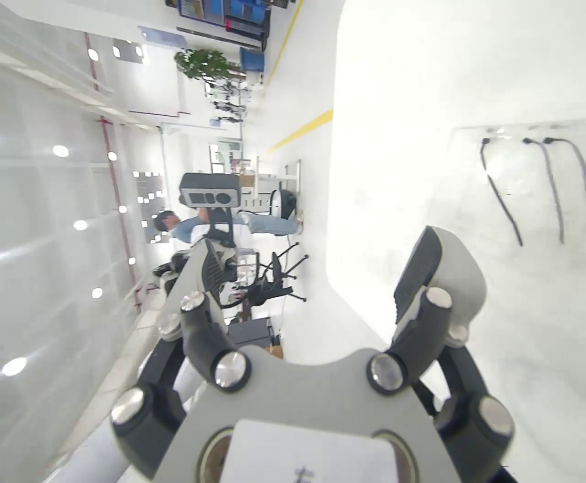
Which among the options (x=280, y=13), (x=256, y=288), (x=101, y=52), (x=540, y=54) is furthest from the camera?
(x=101, y=52)

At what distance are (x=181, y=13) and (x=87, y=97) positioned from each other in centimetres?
288.8

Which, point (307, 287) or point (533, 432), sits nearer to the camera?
point (533, 432)

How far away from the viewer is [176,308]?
0.079 meters

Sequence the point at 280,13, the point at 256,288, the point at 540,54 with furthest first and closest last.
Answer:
1. the point at 280,13
2. the point at 256,288
3. the point at 540,54

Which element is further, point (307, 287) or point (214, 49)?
point (214, 49)

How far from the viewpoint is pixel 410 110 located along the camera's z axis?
253 millimetres

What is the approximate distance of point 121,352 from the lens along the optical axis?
5.089 meters

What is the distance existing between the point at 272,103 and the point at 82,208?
4.765 metres

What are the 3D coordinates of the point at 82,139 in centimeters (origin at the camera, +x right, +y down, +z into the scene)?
(-514.0, -195.6, 459.0)

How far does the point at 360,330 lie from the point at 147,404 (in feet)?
5.889

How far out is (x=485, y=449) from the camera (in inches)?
2.04

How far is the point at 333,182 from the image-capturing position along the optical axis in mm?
457

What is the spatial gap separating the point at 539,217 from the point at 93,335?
6960 mm

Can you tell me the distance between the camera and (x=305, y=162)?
103.37 inches

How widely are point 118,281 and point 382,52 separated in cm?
738.2

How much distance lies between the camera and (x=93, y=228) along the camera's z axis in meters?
4.729

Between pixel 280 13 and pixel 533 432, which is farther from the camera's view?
pixel 280 13

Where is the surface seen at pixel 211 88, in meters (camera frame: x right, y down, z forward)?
(-2.536, -3.527, 5.208)

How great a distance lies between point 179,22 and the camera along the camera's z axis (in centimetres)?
362.3

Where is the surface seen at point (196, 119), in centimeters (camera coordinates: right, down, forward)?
(-337.9, -314.7, 601.6)

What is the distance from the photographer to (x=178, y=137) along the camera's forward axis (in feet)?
19.747

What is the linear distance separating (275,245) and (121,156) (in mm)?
5173
